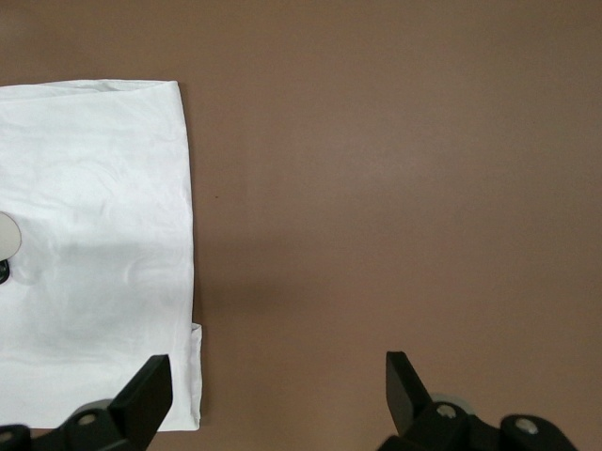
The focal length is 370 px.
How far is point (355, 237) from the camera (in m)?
0.610
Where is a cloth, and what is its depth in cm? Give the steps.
Pixel: (97, 293)
Opposite edges: (15, 255), (192, 255)
Span in the image = 192 - 15 = 177 px
Actual span ≈ 30.7 cm
Depth = focal length × actual span / span in the image = 370 × 30.7 / 177 = 64.2 cm
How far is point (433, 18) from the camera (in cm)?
57.7
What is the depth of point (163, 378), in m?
0.140
